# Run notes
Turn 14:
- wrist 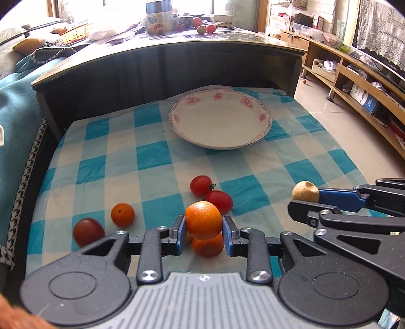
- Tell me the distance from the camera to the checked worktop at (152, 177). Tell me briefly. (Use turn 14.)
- Maybe 26 centimeters.
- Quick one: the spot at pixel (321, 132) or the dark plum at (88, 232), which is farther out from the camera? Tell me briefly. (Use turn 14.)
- Looks like the spot at pixel (321, 132).
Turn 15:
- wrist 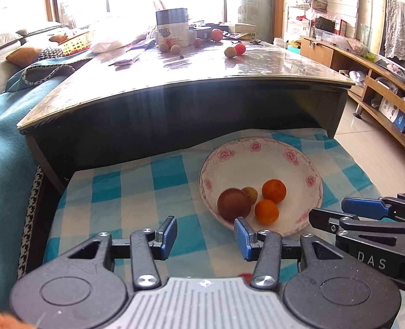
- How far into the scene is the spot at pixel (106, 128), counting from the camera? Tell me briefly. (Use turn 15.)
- The spot at pixel (106, 128) sits about 28 centimeters away.
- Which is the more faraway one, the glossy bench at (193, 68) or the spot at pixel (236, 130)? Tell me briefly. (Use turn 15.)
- The spot at pixel (236, 130) is farther.
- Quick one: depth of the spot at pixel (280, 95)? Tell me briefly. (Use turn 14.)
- 38 centimeters from the camera.
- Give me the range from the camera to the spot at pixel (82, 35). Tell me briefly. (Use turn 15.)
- 79 centimeters from the camera.
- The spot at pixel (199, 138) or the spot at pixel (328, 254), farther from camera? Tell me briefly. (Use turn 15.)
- That would be the spot at pixel (199, 138).
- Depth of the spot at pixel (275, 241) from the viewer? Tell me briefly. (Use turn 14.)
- About 9 centimeters from the camera.
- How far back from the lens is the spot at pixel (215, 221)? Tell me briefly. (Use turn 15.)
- Approximately 26 centimeters.
